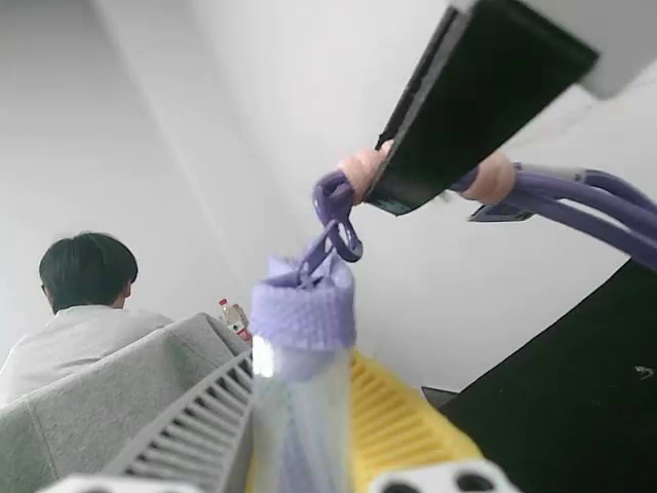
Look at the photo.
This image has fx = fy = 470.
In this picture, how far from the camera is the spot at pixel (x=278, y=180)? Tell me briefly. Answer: Maybe 176cm.
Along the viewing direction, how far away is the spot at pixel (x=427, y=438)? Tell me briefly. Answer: Depth: 11cm.
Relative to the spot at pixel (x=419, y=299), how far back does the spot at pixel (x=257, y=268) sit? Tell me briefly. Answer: Estimated 41cm.
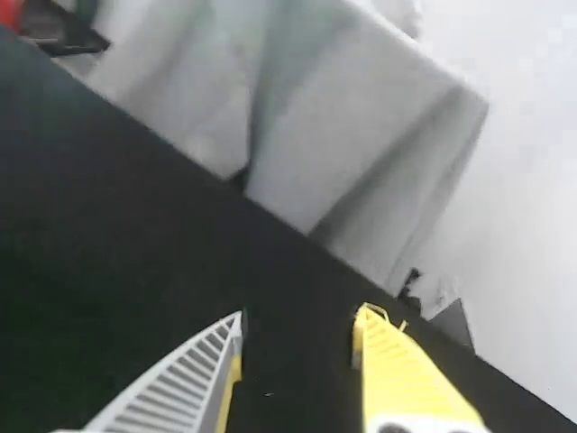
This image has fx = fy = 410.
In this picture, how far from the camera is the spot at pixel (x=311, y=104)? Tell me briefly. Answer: Maybe 55cm.
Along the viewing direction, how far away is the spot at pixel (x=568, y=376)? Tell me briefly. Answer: Depth: 86cm.
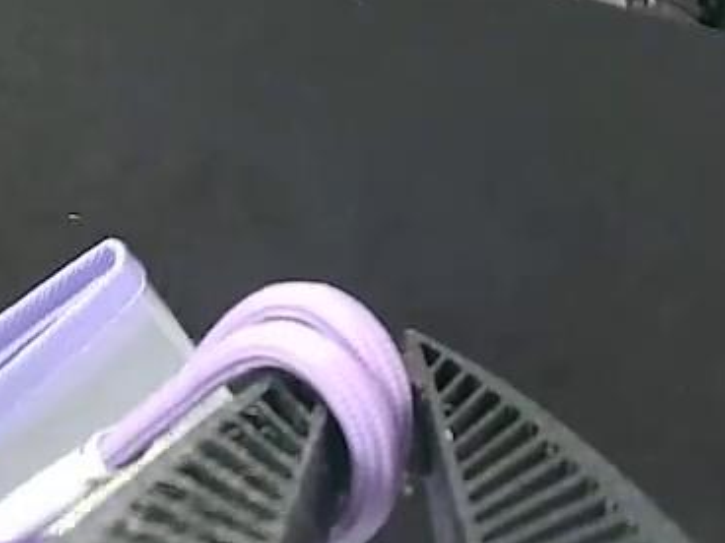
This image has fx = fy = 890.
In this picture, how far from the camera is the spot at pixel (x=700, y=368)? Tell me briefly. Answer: Maybe 40cm.
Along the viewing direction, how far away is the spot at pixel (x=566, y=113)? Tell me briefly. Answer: Depth: 46cm.
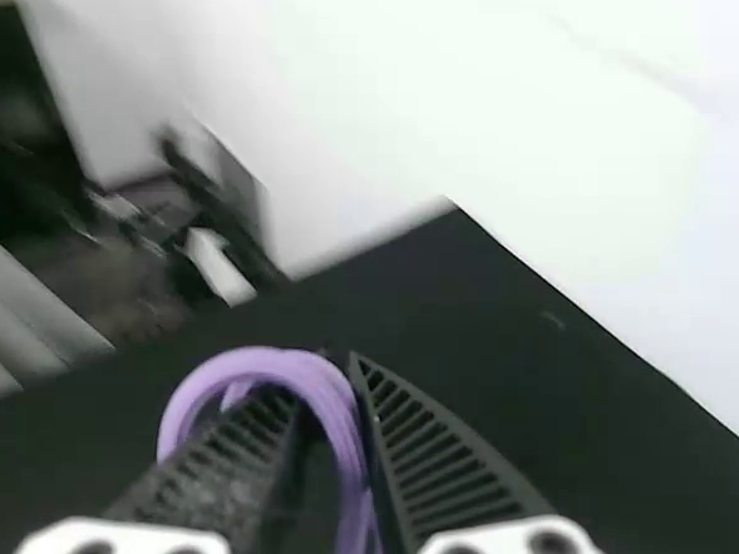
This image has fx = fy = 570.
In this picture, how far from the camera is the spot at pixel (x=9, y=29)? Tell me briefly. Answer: Maybe 135cm.
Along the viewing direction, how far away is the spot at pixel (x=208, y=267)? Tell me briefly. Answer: Depth: 135cm.
